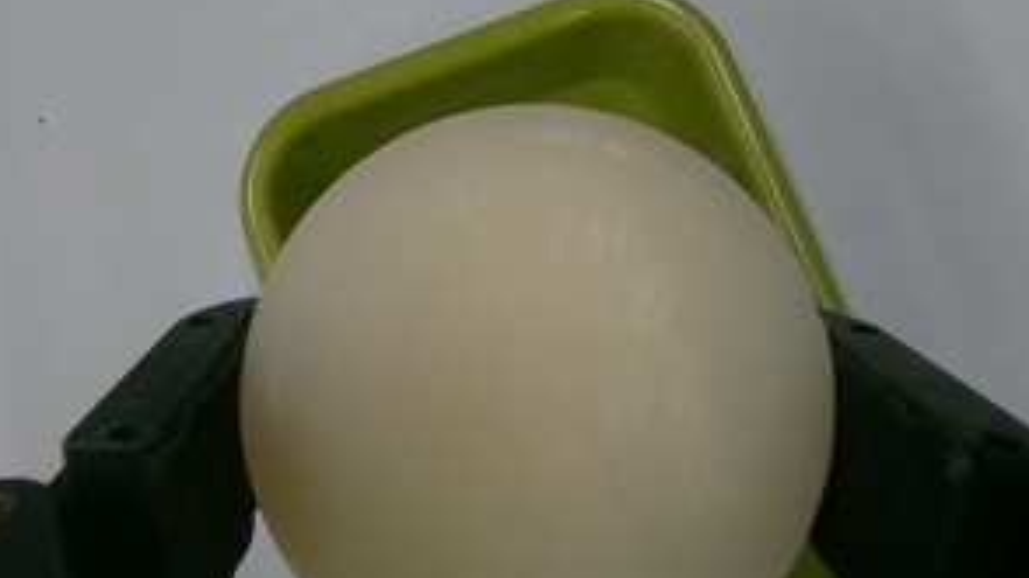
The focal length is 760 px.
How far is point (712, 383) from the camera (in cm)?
6.7
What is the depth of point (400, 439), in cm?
6.9
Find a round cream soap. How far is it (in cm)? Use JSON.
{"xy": [540, 401], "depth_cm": 6.6}
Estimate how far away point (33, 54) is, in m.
0.187
